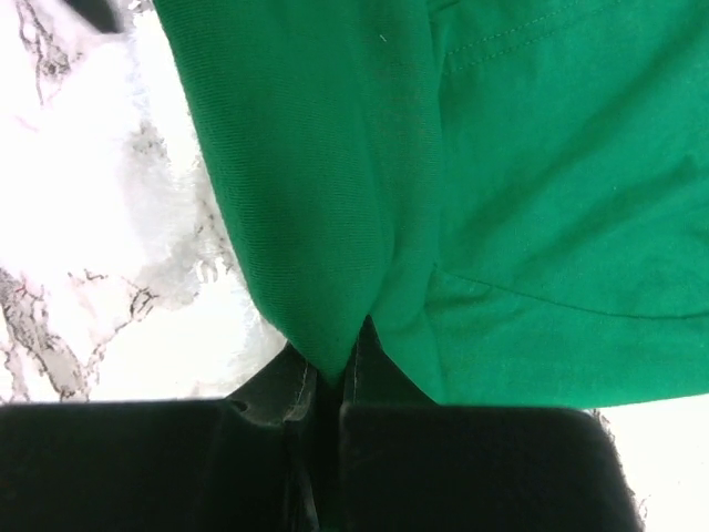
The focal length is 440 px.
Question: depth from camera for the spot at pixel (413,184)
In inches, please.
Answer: Approximately 5.9 inches.

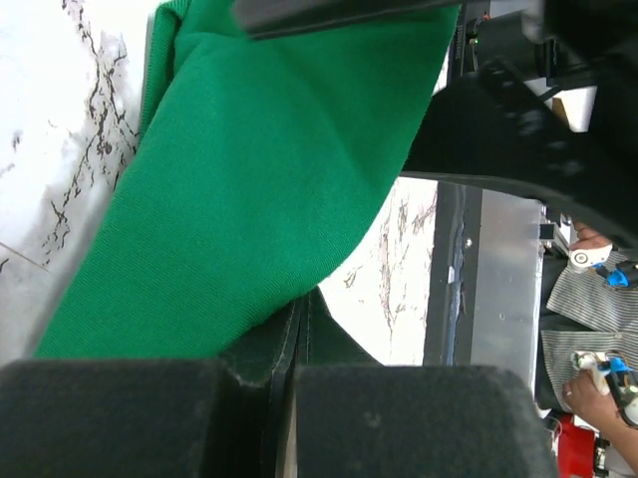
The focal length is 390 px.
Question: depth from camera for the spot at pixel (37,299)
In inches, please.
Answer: Approximately 4.3 inches.

